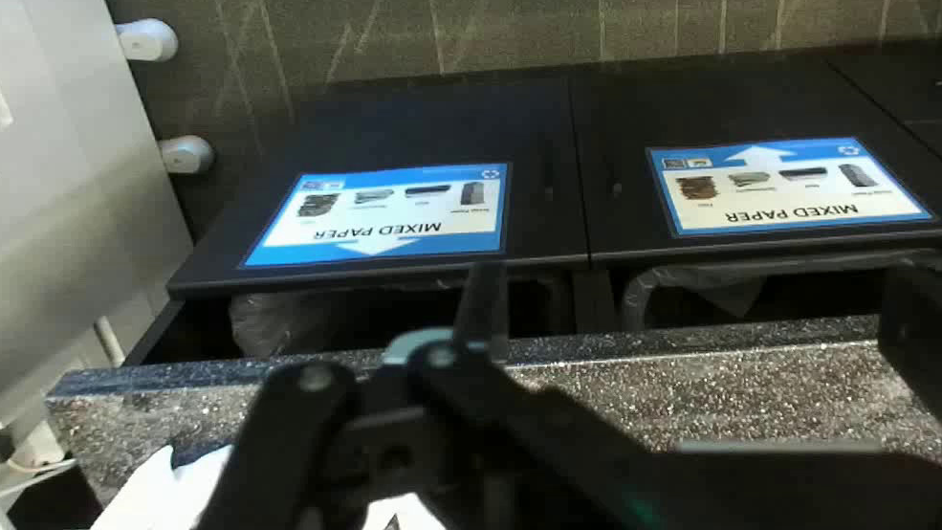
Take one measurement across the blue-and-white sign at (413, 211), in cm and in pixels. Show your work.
Actual size ≈ 27.9 cm
Edges: (273, 221), (504, 206)
Apparent size = sqrt((504 - 273)^2 + (221 - 206)^2) = 231 px
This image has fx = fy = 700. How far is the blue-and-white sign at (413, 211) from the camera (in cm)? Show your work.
Distance = focal length * actual size / apparent size = 700 * 27.9 / 231 = 84.5 cm
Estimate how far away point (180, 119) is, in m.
1.369
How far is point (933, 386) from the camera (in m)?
0.138
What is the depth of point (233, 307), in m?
0.788
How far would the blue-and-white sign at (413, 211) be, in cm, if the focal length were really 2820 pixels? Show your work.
Distance = focal length * actual size / apparent size = 2820 * 27.9 / 231 = 340.6 cm
